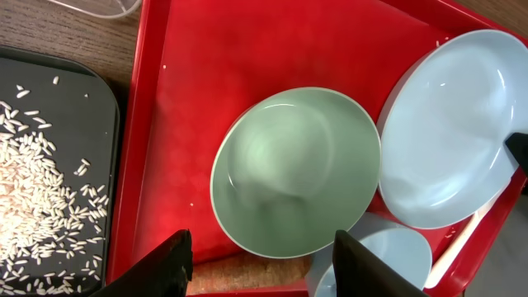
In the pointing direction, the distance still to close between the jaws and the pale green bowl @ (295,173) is 12.0 centimetres.
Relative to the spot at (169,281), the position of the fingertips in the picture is higher.
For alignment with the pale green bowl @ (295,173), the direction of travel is right.
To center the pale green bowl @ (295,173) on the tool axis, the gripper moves 2.6 centimetres right and 4.4 centimetres down.
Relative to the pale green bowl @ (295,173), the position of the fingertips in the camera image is lower.
